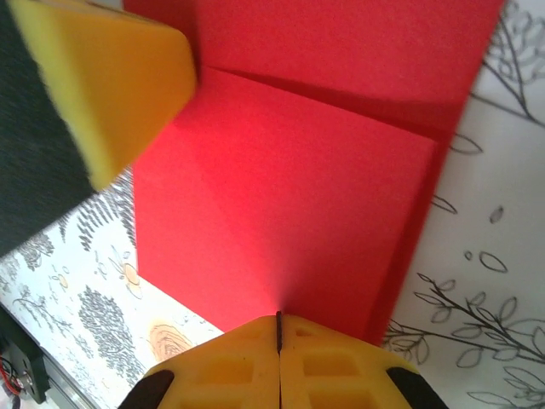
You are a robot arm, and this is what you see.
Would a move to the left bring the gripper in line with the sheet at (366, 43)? No
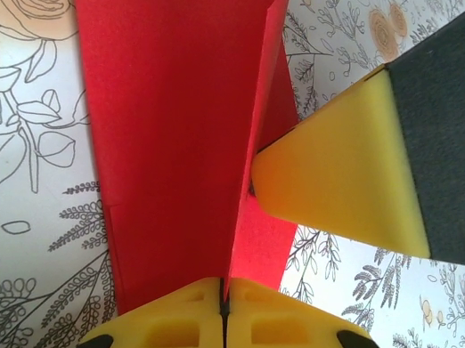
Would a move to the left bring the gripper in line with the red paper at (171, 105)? Yes
